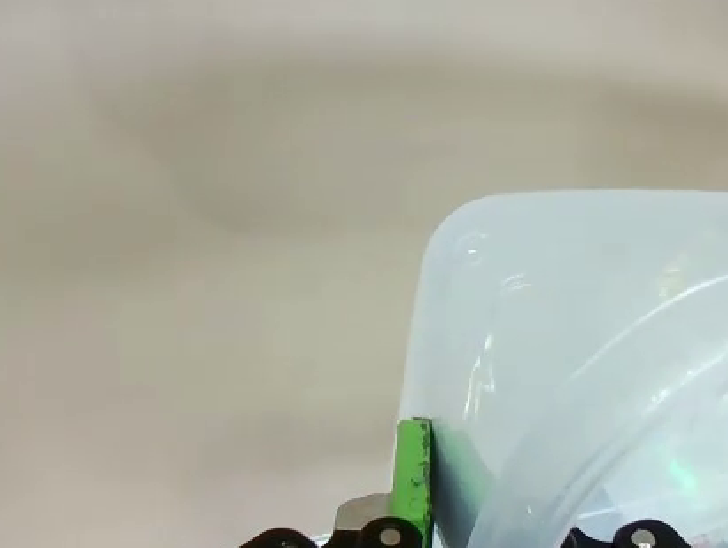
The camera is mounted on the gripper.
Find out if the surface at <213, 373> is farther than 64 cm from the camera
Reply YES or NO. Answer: NO.
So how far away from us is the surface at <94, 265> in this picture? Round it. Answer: I'd say 28 cm.
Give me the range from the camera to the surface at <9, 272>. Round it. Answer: Estimated at 27 cm.
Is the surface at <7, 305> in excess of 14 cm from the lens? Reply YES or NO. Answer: YES.
